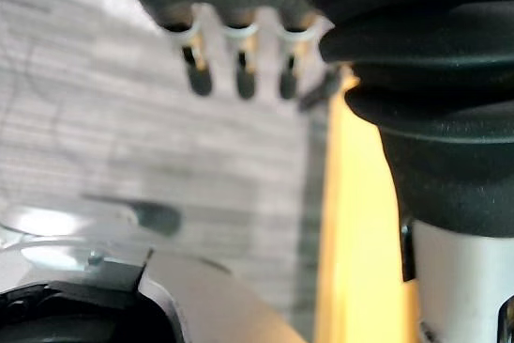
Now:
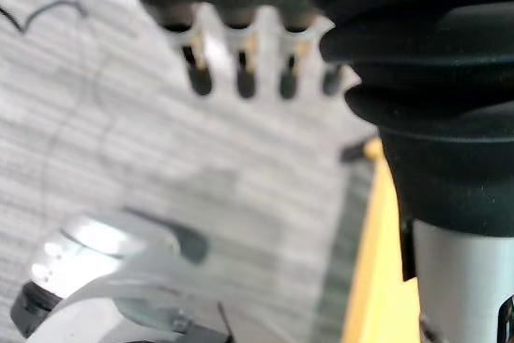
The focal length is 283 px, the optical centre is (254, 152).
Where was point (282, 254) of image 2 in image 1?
[256, 210]
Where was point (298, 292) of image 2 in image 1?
[277, 242]
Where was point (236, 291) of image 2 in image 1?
[217, 254]
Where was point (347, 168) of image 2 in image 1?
[308, 114]
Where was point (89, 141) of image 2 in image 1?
[26, 136]
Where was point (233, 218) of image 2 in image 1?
[200, 186]
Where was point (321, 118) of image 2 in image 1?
[273, 71]
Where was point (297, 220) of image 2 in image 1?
[265, 176]
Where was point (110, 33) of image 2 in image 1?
[20, 12]
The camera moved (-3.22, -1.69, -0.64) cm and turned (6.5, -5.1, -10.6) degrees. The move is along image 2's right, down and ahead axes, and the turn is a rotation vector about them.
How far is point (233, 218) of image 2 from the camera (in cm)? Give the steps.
In image 1: (200, 186)
Lens distortion: small
Corrected for the turn = (200, 186) rotated by (-6.5, 5.1, 10.6) degrees = (217, 210)
Disparity in x = 217 − 233 = -16 px
Pixels from centre = 217 − 254 = -37 px
Depth = (focal length × move right − pixels from centre × move ahead) ÷ disparity = (283 × (-3.22) − (-37) × (-0.64)) ÷ (-16) = (-911.26 − 23.68) ÷ (-16) = -934.94 ÷ (-16) = 58.4 cm
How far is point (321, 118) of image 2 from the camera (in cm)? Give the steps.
In image 1: (273, 71)
Lens distortion: small
Corrected for the turn = (273, 71) rotated by (-6.5, 5.1, 10.6) degrees = (309, 111)
Disparity in x = 309 − 321 = -12 px
Pixels from centre = 309 − 254 = 55 px
Depth = (focal length × move right − pixels from centre × move ahead) ÷ disparity = (283 × (-3.22) − 55 × (-0.64)) ÷ (-12) = (-911.26 − (-35.2)) ÷ (-12) = -876.06 ÷ (-12) = 73.0 cm
